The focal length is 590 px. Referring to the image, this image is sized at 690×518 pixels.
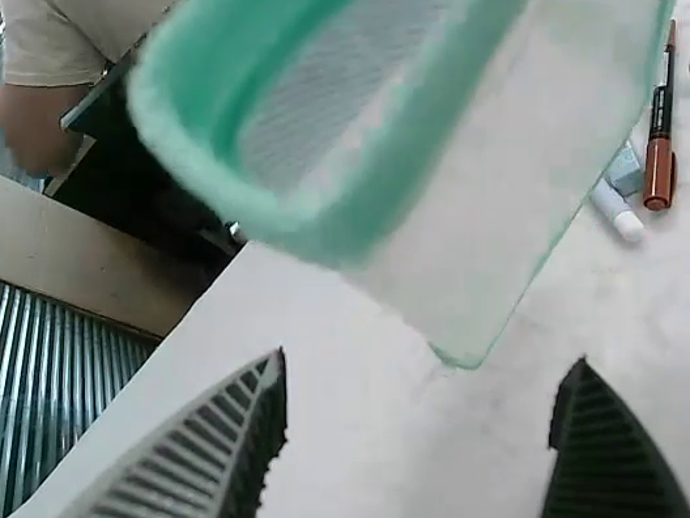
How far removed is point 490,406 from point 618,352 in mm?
69

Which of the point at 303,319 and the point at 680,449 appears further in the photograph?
the point at 303,319

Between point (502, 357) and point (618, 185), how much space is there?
0.361 feet

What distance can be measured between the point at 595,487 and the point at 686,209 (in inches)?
9.80

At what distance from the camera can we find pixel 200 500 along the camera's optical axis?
0.09m

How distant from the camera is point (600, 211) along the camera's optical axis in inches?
12.93

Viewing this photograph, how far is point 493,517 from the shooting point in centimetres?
28.3

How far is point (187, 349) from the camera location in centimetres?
57.2

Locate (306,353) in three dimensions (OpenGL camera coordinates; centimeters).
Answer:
(-2.9, -7.1, -44.0)

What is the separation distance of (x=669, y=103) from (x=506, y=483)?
0.21 metres

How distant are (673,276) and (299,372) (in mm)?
253

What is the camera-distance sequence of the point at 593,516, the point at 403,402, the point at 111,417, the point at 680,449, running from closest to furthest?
the point at 593,516, the point at 680,449, the point at 403,402, the point at 111,417

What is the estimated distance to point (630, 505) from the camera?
84 mm

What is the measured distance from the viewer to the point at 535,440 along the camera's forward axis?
0.944ft

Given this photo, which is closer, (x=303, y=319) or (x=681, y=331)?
(x=681, y=331)

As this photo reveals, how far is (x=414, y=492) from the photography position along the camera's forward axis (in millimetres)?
319

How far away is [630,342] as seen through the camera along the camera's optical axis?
0.921 ft

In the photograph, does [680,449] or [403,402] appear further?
[403,402]

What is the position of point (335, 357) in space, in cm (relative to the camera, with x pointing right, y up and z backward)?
(-0.7, -7.0, -41.7)

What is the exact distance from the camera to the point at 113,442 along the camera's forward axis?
0.58 m

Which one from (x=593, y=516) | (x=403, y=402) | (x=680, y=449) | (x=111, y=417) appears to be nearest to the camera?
(x=593, y=516)

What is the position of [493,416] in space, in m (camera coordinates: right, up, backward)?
(0.076, -0.081, -0.309)

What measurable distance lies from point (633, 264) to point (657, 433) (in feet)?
0.28
